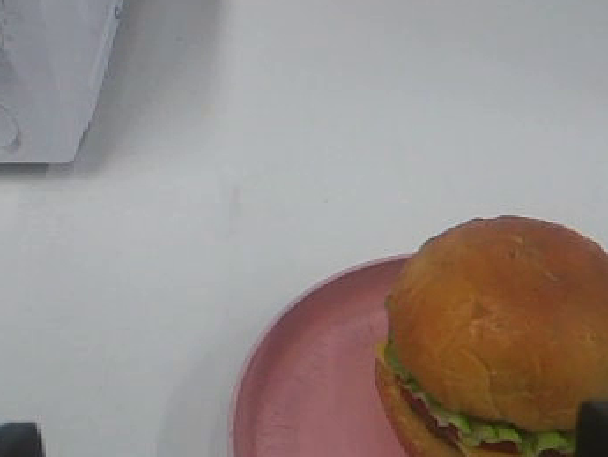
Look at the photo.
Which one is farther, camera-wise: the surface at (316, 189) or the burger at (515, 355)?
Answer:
The surface at (316, 189).
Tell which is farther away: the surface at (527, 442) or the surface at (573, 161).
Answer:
The surface at (573, 161).
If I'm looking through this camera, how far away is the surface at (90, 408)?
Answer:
42.2 centimetres.
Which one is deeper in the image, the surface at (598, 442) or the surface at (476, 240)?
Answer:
The surface at (476, 240).
